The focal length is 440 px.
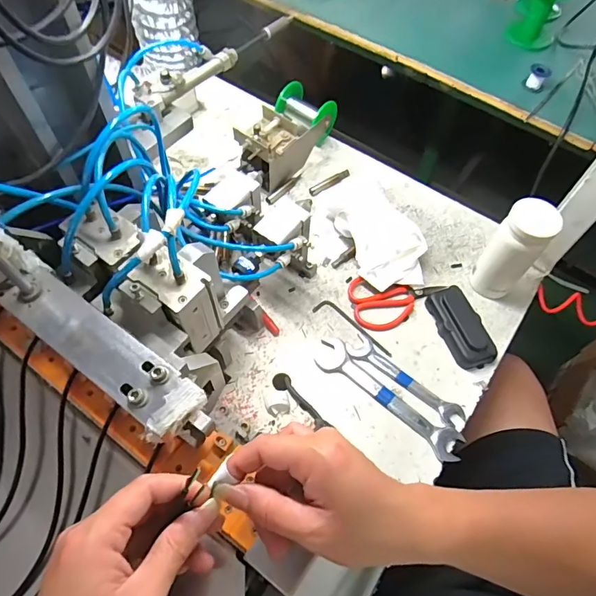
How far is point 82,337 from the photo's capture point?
31.3cm

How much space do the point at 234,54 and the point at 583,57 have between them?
1.574ft

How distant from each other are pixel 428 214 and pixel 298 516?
50.4 centimetres

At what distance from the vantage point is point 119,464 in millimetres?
361

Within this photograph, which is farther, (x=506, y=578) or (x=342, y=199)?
(x=342, y=199)

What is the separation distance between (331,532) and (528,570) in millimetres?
157

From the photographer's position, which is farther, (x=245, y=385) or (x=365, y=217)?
(x=365, y=217)

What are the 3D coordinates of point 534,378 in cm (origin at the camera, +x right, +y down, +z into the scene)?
(35.3, 12.1, 64.8)

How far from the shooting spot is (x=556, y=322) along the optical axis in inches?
49.38

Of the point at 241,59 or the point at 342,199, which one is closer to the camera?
the point at 342,199

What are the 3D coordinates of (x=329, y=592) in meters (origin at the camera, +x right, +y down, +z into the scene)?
(0.022, 0.208, 0.307)

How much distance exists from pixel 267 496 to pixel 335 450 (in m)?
0.051

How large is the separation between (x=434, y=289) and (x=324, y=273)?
0.487 ft

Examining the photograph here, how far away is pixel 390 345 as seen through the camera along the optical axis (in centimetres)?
54.5

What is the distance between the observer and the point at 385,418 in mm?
498

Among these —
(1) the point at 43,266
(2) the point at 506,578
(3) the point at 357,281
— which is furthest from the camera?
(3) the point at 357,281

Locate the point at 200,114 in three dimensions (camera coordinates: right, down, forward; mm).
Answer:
(-165, -311, 747)

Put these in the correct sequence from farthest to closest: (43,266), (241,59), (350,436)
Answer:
(241,59), (350,436), (43,266)

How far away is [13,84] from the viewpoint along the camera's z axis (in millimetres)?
317

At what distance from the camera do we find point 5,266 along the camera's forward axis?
300 millimetres

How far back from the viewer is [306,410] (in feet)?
1.648

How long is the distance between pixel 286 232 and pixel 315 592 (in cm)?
34.2

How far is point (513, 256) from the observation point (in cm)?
51.4
